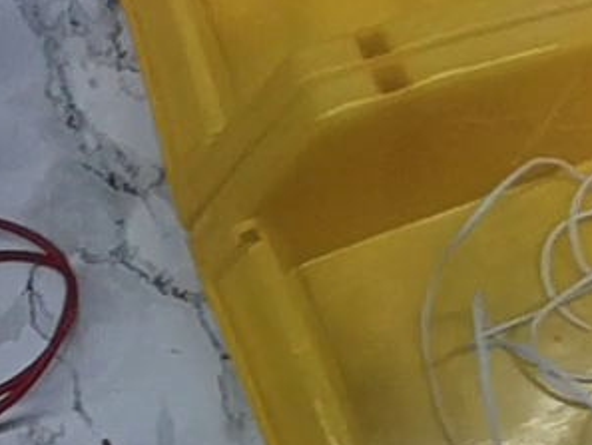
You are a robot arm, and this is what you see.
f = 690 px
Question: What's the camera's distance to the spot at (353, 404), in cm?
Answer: Close to 19.0 cm.

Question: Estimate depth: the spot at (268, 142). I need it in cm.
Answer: Somewhere near 15.1 cm.

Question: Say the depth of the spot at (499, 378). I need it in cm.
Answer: Around 18.9 cm.

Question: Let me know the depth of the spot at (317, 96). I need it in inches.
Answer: About 5.5 in from the camera.

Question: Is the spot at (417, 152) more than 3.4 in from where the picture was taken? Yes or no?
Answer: Yes.

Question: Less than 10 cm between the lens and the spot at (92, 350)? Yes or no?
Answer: No.

